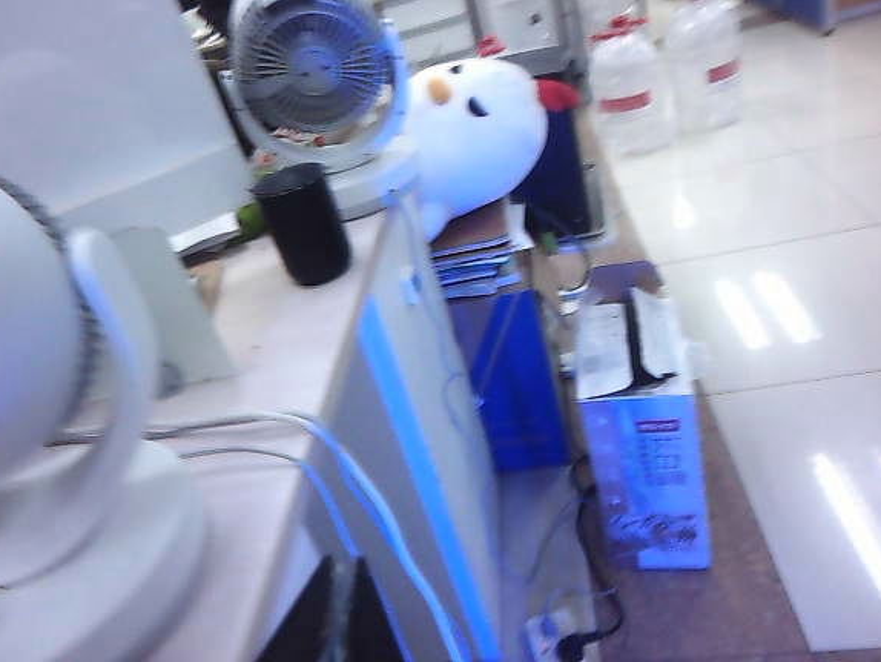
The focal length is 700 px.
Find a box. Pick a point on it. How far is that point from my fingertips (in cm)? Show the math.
Where the fingertips would meet: at (342, 563), depth ≈ 9.6 cm
Box: at (639, 427), depth ≈ 107.8 cm
Forward = object depth - fingertip depth = 107.8 - 9.6 = 98.2 cm
Right of the fingertips ≈ 36.5 cm
Down from the fingertips ≈ 17.3 cm
Straight-line distance = √(forward² + right² + down²) = √(98.2² + 36.5² + 17.3²) = 106.2 cm
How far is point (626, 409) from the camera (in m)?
1.07
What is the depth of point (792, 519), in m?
1.25
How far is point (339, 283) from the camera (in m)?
0.81
